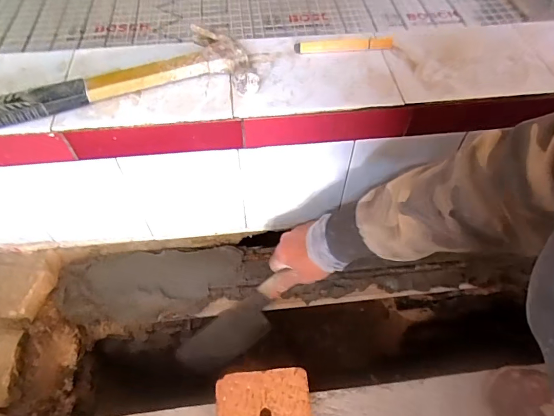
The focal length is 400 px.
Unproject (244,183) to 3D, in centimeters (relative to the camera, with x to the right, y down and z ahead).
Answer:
(-4.9, -3.7, 61.4)

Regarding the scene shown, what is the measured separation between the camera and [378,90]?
1.605 feet

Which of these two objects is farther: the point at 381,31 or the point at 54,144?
the point at 381,31

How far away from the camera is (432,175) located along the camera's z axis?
1.416 feet

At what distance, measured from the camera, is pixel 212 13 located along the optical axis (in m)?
2.471

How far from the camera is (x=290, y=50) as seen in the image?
532mm

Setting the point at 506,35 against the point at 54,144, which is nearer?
the point at 54,144

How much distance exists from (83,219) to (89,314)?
151mm

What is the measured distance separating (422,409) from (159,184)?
18.54 inches

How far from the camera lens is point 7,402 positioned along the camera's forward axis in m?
0.564

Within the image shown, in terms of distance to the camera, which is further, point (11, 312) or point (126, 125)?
point (11, 312)

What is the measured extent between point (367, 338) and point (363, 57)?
72.5 cm

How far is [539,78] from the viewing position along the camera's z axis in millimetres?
500

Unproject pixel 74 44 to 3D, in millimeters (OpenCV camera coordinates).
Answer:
(-1038, -838, 2075)

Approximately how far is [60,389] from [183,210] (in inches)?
12.49

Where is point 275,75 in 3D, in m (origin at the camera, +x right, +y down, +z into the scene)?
(-0.002, -0.167, 0.507)

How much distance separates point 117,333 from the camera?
0.680 meters

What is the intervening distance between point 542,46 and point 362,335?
0.727 meters

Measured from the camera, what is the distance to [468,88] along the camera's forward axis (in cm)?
49.3

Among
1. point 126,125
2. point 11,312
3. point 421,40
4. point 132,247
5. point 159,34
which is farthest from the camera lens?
point 159,34

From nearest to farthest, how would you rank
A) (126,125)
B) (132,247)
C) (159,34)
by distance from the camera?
(126,125)
(132,247)
(159,34)

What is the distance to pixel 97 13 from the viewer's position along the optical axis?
232.1 cm

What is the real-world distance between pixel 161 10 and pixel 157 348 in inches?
87.94
